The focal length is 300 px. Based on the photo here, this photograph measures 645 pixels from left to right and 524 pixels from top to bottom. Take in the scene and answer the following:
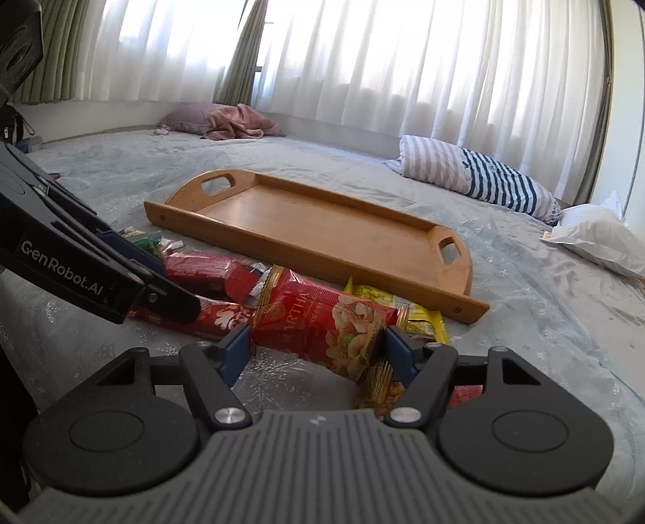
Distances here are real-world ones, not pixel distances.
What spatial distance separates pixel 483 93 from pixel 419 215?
56.58 inches

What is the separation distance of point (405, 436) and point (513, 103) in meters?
1.955

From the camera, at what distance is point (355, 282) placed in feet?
0.872

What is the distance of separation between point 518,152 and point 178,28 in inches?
77.27

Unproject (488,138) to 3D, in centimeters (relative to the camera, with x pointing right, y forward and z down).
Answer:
(99.5, 147.8, -69.8)

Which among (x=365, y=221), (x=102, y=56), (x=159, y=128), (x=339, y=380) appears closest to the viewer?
(x=339, y=380)

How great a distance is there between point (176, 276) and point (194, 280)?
0.015m

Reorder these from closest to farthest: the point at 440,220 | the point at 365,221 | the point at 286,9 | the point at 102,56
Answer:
the point at 365,221 < the point at 440,220 < the point at 102,56 < the point at 286,9

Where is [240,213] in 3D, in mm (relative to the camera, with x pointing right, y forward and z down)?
(-101, 372, -56)

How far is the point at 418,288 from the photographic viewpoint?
25.5 cm

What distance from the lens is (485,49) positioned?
4.080ft

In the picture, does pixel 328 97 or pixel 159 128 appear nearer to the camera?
pixel 159 128

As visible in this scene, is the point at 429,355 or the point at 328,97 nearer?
the point at 429,355

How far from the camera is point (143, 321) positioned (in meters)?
0.171

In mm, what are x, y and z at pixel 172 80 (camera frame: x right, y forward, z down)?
(-718, 1151, -858)

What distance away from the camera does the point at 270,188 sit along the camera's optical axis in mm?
496

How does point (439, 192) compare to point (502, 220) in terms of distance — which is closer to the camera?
point (502, 220)

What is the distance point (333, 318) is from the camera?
0.445 feet

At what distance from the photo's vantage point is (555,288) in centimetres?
37.0

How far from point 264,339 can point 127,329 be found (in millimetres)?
101

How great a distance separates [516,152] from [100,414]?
6.452ft

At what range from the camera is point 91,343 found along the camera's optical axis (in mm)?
140

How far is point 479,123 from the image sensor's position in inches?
57.15
